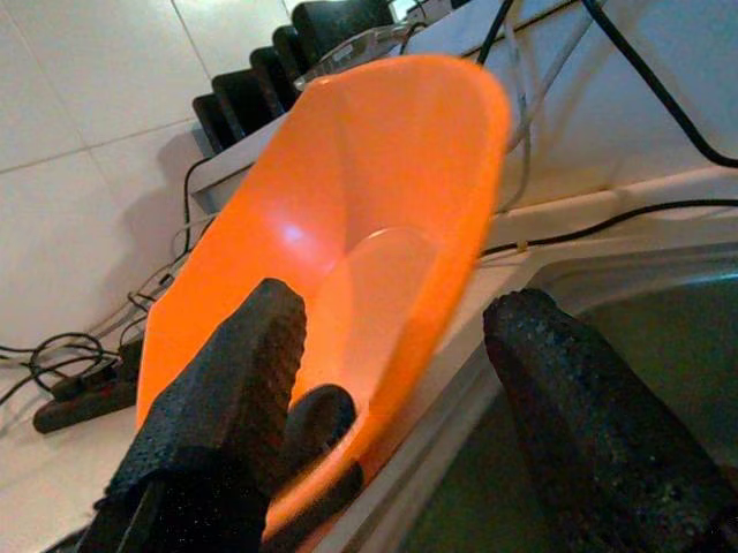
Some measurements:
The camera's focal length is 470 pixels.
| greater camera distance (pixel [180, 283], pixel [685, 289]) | pixel [685, 289] |
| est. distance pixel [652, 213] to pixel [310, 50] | 466 mm |
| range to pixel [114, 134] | 790 mm |
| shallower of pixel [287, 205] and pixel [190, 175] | pixel [287, 205] |
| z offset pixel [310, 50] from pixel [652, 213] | 225 mm |
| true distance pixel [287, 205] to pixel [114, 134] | 674 mm |
